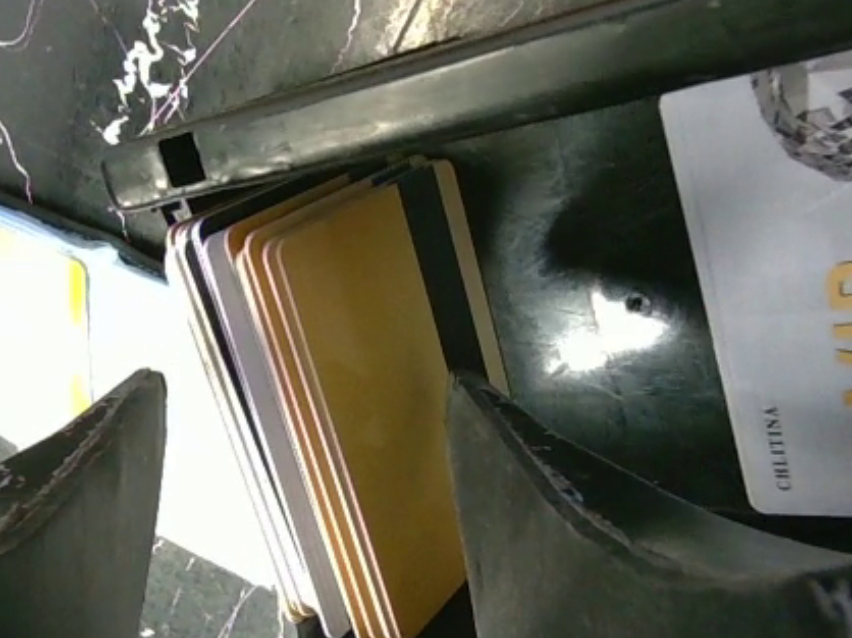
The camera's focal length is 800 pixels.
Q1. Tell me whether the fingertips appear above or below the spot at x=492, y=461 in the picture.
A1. In the picture, the fingertips are above the spot at x=492, y=461.

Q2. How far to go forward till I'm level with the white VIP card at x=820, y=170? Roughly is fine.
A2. Around 1 in forward.

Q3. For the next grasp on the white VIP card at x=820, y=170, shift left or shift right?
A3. For the white VIP card at x=820, y=170, it's right.

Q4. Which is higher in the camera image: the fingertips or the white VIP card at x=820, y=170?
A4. The white VIP card at x=820, y=170 is higher in the camera image.

